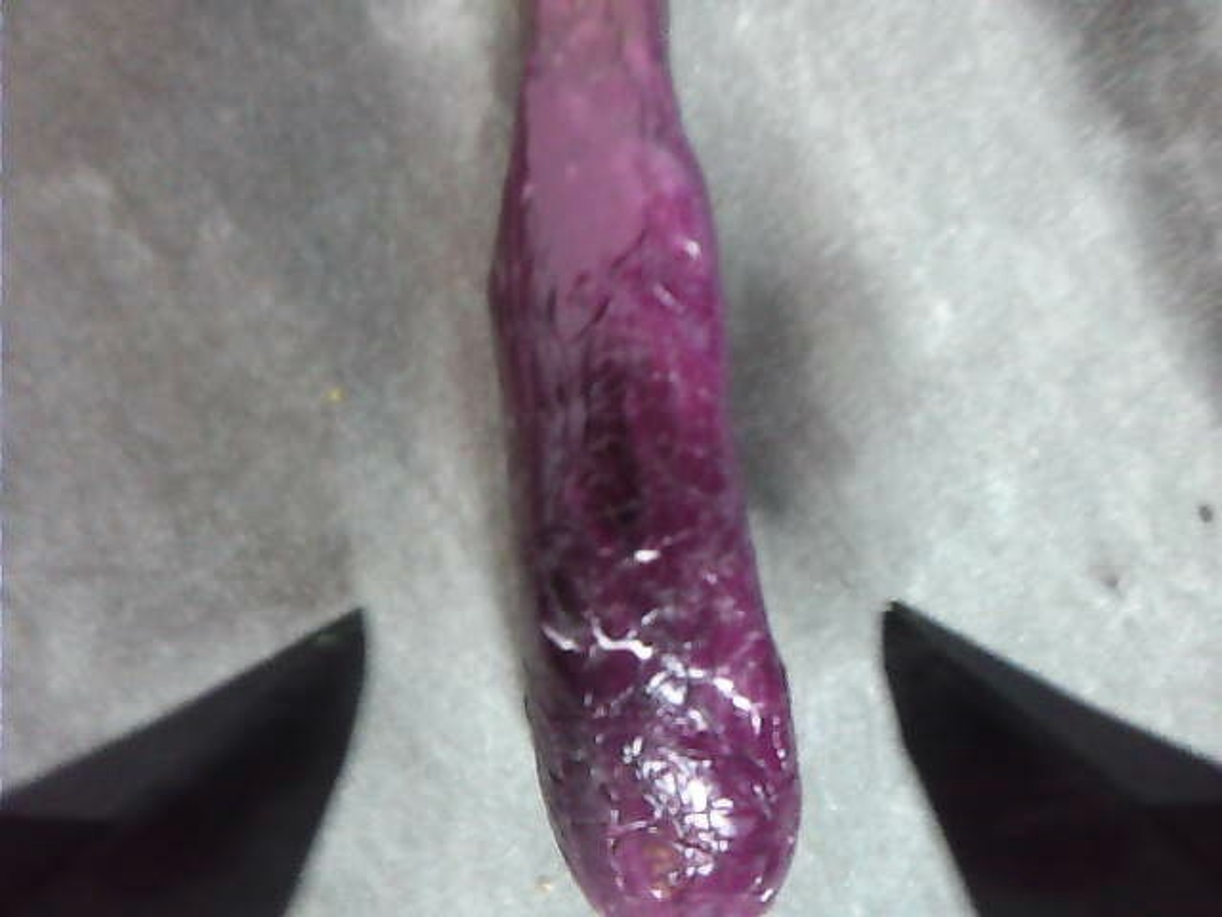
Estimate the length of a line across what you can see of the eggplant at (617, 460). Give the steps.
Real size: about 3.3 cm
Endpoints: (510, 476), (731, 445)
Size in pixels = sqrt((731 - 510)^2 + (476 - 445)^2) = 223 px
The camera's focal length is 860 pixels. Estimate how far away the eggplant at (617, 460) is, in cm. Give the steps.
Distance = focal length * real size / size in pixels = 860 * 3.3 / 223 = 12.7 cm
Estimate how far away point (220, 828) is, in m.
0.092
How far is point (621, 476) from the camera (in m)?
0.119
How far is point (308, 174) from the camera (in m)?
0.142
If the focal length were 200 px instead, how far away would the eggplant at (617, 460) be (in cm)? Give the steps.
Distance = focal length * real size / size in pixels = 200 * 3.3 / 223 = 3.0 cm
